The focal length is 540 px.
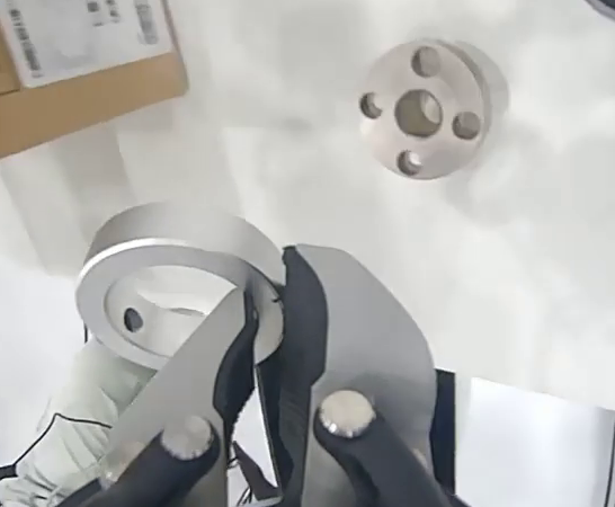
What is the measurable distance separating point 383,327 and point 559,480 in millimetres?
596

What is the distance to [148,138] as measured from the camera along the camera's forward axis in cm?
37.5

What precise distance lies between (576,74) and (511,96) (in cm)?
2.5

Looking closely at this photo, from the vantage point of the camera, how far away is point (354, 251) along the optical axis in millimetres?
311

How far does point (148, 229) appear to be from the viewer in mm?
121

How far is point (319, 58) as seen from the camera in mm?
272

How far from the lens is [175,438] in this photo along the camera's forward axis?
8.3 cm

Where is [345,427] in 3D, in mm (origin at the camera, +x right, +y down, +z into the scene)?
(5, 26, 78)

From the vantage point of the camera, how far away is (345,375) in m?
0.094

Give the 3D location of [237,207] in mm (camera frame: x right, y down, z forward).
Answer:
(-50, -29, 353)

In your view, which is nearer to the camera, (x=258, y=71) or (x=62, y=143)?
(x=258, y=71)

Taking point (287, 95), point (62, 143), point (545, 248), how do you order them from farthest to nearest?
point (62, 143)
point (287, 95)
point (545, 248)

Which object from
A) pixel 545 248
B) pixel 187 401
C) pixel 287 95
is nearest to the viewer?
pixel 187 401

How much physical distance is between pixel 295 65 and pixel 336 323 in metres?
0.212

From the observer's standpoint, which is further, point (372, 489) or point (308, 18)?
point (308, 18)

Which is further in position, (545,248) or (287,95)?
(287,95)

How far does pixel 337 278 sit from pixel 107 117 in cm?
22.1

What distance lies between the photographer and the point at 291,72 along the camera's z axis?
28.5 centimetres

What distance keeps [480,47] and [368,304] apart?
0.164 m

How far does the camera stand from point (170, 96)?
31.9 cm

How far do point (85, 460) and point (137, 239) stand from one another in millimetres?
963

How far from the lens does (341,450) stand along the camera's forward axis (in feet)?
0.251

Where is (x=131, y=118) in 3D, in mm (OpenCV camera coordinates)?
(-127, -93, 376)
